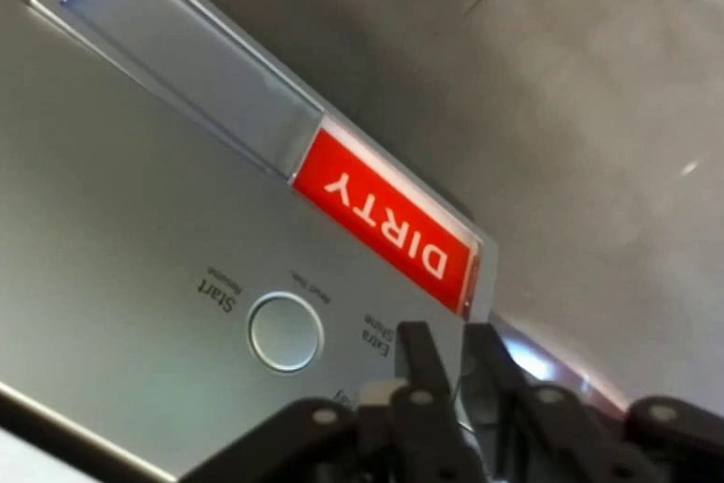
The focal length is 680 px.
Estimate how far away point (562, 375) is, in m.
0.274
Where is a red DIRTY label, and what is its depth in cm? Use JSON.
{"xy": [384, 215], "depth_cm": 24.0}
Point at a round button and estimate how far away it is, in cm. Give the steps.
Pixel: (285, 332)
Edge pixels: (254, 302), (312, 360)
Span in pixels = √((312 − 254)² + (360 − 302)²) = 82 px
Actual span ≈ 2.3 cm
Depth = focal length × actual span / span in pixels = 680 × 2.3 / 82 = 19.1 cm
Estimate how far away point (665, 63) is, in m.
0.771
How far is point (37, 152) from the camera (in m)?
0.170
